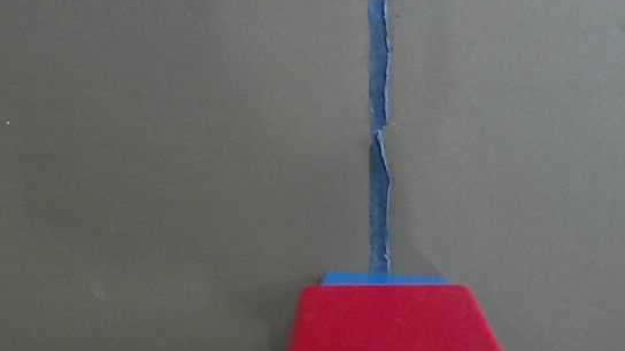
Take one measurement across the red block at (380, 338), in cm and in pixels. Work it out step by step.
Real size: about 5.5 cm
Edge pixels: (291, 338), (495, 338)
Size in the image = 495 - 291 = 204 px
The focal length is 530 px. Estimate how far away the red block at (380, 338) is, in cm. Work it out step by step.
Distance = focal length * real size / size in the image = 530 * 5.5 / 204 = 14.3 cm
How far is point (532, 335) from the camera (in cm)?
21.5
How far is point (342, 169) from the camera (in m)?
0.220
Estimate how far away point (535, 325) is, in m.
0.215
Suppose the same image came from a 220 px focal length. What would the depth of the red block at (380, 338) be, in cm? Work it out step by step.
Distance = focal length * real size / size in the image = 220 * 5.5 / 204 = 5.9 cm
